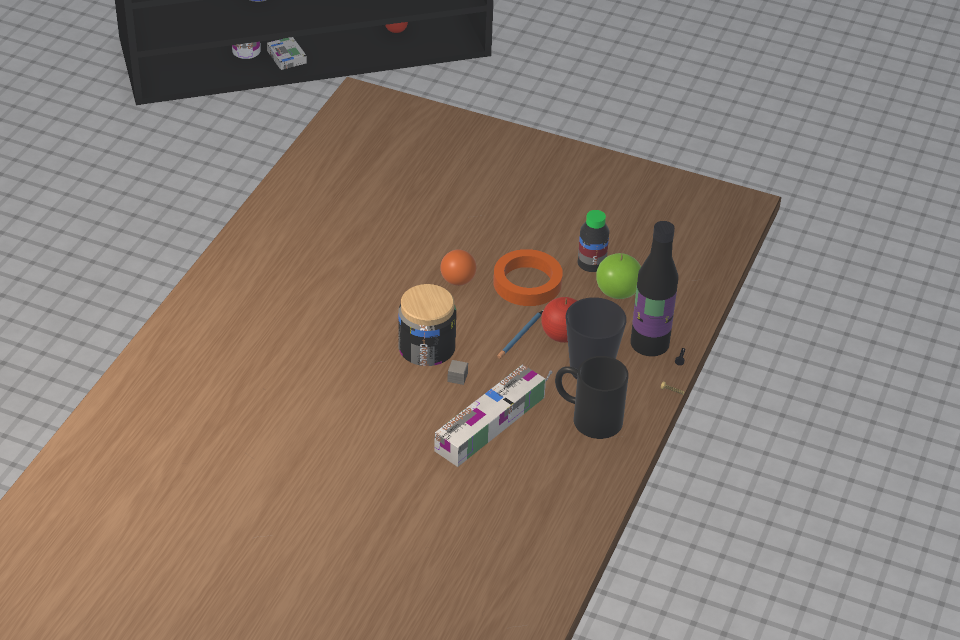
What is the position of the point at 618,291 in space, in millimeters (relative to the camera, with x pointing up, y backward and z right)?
(44, -2944, 215)

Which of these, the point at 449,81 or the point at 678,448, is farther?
the point at 449,81

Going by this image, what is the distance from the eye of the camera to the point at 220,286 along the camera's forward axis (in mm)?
2976

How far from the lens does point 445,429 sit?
2.71m

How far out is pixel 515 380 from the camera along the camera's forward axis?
278.4cm

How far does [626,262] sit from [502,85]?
188.6 centimetres

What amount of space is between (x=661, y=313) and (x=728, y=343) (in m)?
1.29

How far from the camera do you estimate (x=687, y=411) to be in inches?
155.01

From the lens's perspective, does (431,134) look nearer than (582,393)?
No

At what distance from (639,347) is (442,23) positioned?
2214 millimetres

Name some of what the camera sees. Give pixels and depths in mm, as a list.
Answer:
- mug (597,395): 2700 mm
- jar (427,325): 2798 mm

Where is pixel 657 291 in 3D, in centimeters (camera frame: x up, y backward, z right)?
(4.2, -279.8, 26.1)

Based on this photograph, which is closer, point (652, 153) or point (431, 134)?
point (431, 134)

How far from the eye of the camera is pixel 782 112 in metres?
4.71

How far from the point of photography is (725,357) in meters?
4.06

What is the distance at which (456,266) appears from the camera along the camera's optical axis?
9.691 feet

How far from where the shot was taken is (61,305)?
411.7 centimetres

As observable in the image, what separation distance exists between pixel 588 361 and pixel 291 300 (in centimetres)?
50.7
